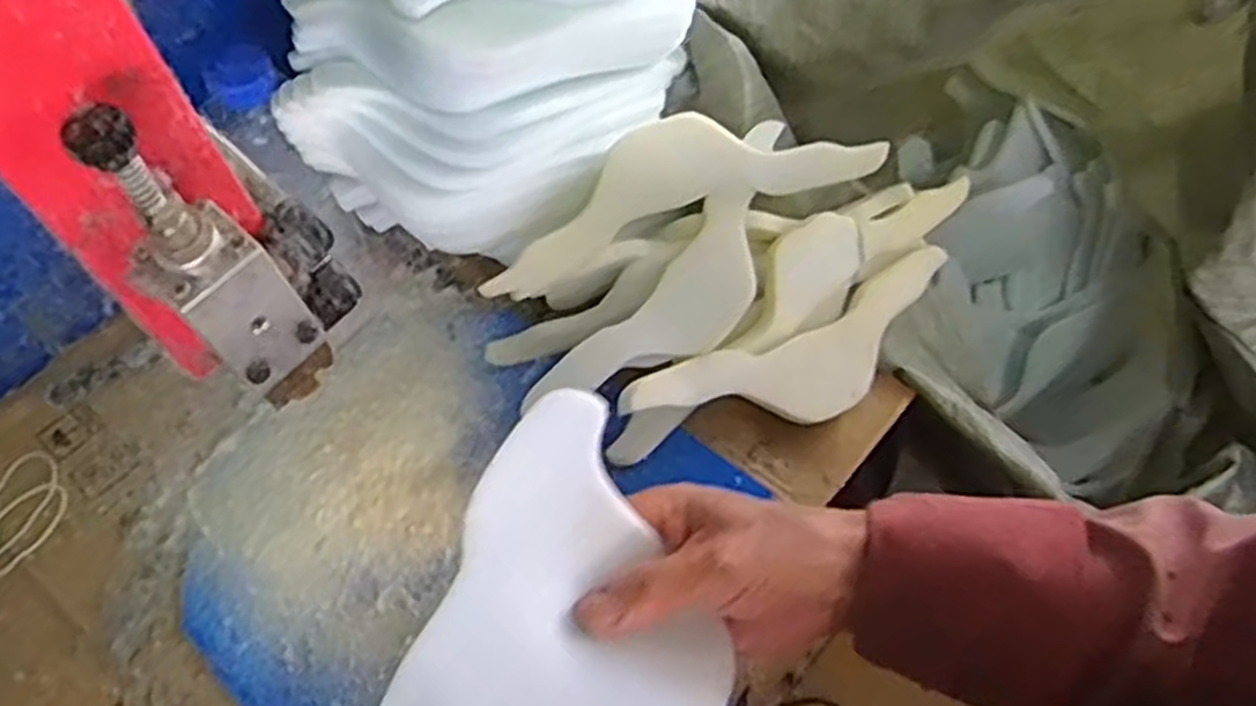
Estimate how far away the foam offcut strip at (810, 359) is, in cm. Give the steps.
Opposite edges: (619, 411), (946, 259)
True span ≈ 24.0 cm
Span in pixels = √((946 − 619)² + (411 − 259)²) = 361 px
Focal length ≈ 920 px
Depth = focal length × true span ÷ span in pixels = 920 × 24.0 ÷ 361 = 61.2 cm
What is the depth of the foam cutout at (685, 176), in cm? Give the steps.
Opposite edges: (477, 290), (888, 147)
True span ≈ 27.6 cm
Span in pixels = √((888 − 477)² + (290 − 147)²) = 435 px
Depth = focal length × true span ÷ span in pixels = 920 × 27.6 ÷ 435 = 58.4 cm
